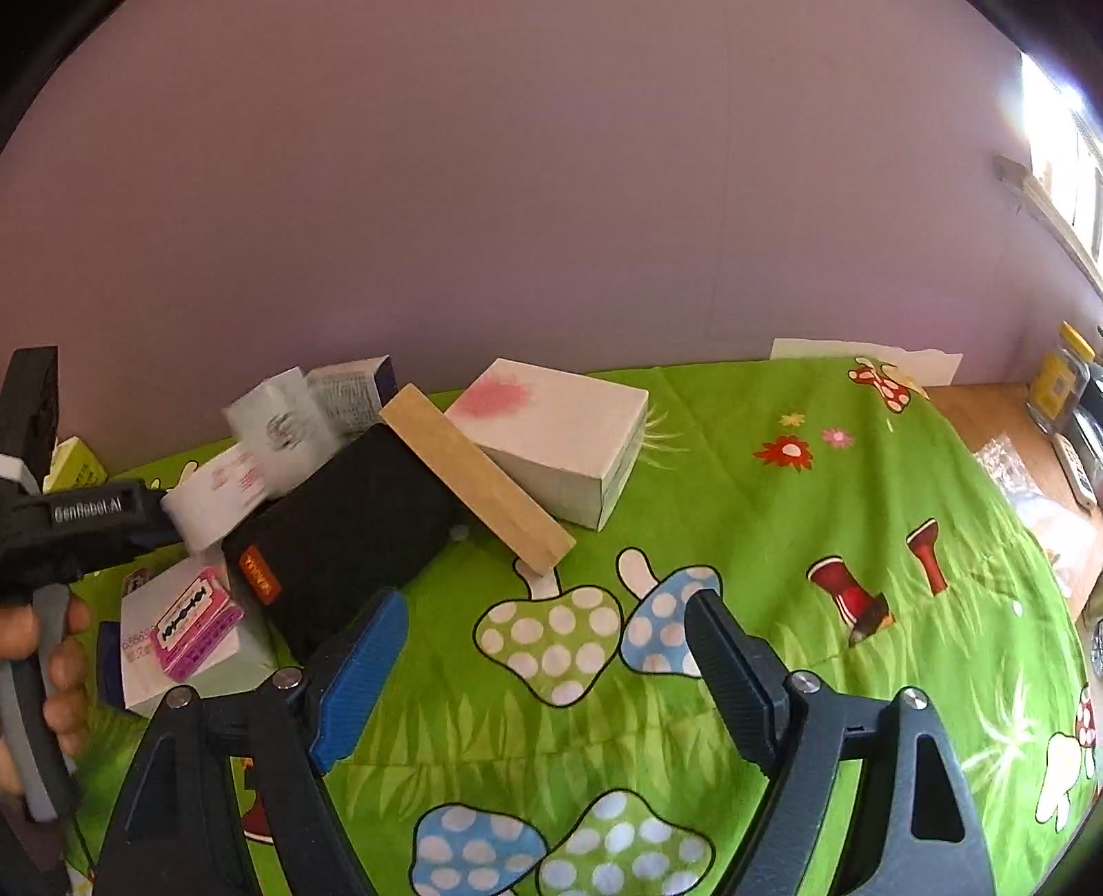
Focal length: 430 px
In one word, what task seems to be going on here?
Sorting
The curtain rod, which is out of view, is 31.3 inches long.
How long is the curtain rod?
31.3 inches
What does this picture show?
It shows a gripper's view of boxes, a black pouch and a piece of wood on a green mushroom-print cloth, with a second hand-held gripper working at the left.
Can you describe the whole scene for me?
A surface covered with a bright green cloth printed with mushrooms, flowers and grass sits against a plain mauve wall. Several boxes, a black pouch and a strip of wood are gathered on its left side, where a hand holds a second gripper that seems to be gripping a small white packet. The jaws of the near gripper reach in from the bottom, and a jar with a yellow lid and a remote control can be seen by the window on the right.
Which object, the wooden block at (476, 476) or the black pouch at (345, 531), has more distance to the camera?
the wooden block
